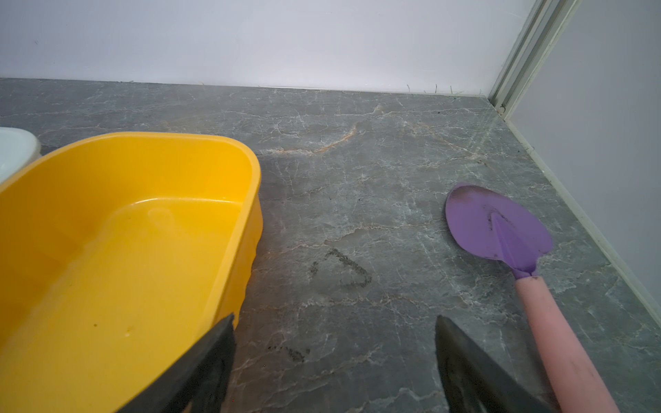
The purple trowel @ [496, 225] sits 18.8 centimetres from the camera.
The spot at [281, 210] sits 22.3 centimetres from the camera.
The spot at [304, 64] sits 39.5 centimetres from the camera.
